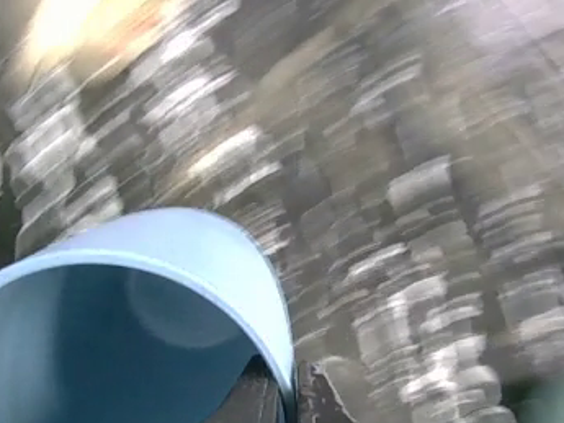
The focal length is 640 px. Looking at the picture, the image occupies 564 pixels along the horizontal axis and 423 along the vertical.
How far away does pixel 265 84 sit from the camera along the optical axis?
1.810 feet

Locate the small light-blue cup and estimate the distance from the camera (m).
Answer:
[102,355], 0.187 m

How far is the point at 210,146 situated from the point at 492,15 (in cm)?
44.8

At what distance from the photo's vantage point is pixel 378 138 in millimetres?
600

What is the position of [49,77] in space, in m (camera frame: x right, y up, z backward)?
(-0.159, 0.091, -0.452)

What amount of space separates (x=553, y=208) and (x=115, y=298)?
618mm

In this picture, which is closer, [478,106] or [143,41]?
[143,41]

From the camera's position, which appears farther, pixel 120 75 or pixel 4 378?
pixel 120 75

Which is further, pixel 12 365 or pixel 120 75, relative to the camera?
pixel 120 75

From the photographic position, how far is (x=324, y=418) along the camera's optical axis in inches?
4.12

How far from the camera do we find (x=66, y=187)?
0.429 m

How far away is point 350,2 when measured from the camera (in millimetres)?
645

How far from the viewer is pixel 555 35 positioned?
0.770 meters

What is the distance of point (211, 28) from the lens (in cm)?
54.3

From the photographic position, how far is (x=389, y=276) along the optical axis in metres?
0.546

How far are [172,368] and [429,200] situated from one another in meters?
0.444

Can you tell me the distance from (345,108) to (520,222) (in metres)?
0.232

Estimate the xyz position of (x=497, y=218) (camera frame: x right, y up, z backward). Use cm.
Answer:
(22.1, -0.7, -65.0)
